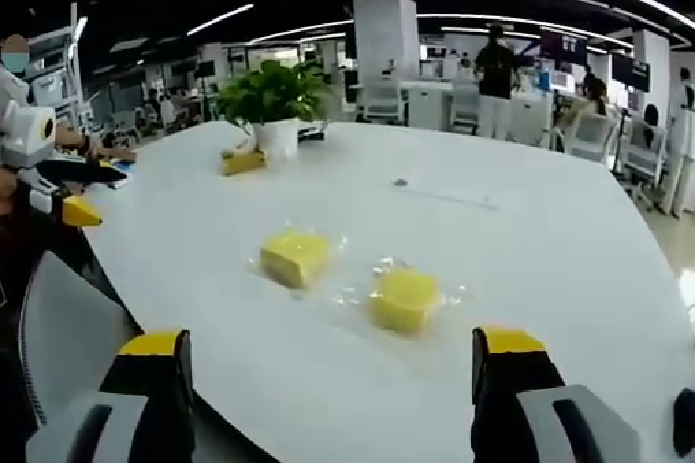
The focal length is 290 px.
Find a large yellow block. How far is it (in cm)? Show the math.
Position in the image: (293, 255)
Endpoints: (266, 242), (321, 270)
Apparent span = sqrt((321 - 266)^2 + (270 - 242)^2) = 62 px
Real span ≈ 9.4 cm
Depth = focal length * real span / apparent span = 290 * 9.4 / 62 = 44.0 cm
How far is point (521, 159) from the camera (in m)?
0.792
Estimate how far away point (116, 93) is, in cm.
452.5
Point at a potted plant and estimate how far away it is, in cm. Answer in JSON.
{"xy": [275, 95], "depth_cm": 81.9}
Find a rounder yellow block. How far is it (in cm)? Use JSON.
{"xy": [405, 296], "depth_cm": 31.8}
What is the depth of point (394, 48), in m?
4.782
